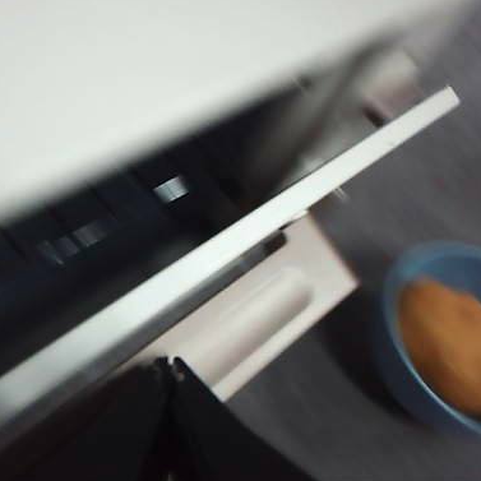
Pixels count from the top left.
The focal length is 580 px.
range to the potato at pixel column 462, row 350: 0.332 meters
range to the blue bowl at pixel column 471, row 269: 0.371 meters
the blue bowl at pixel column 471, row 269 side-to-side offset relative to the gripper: right: 0.192 meters
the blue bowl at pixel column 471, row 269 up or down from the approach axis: down
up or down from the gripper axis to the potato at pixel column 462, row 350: down
